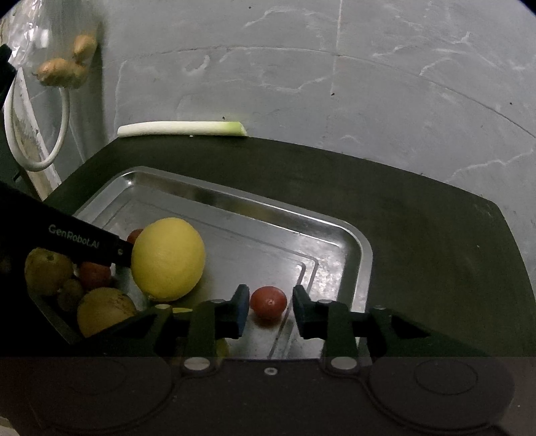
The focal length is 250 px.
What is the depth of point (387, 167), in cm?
33.4
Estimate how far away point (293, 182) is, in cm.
29.6
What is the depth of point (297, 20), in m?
0.244
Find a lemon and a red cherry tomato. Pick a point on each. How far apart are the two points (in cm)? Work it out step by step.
Lemon: pixel (167, 259), depth: about 16.2 cm
Red cherry tomato: pixel (268, 301), depth: about 16.3 cm
Offset across the image: about 7.5 cm
Depth offset = 16.3 - 16.2 = 0.1 cm
Distance = sqrt(offset across the image^2 + depth offset^2) = sqrt(7.5^2 + 0.1^2) = 7.5 cm
